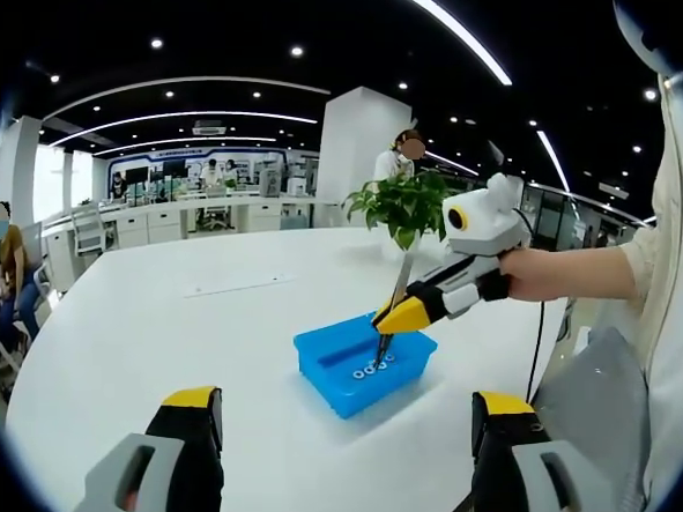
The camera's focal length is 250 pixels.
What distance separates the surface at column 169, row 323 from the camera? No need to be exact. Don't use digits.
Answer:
Thirty-six centimetres
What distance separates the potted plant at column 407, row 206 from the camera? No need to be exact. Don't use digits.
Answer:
Sixty-nine centimetres
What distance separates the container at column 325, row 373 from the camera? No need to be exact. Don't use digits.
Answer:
Twenty-four centimetres
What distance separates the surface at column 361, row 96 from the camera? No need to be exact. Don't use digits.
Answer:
Two hundred sixty-eight centimetres
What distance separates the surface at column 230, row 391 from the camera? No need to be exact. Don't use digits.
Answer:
Twenty-five centimetres
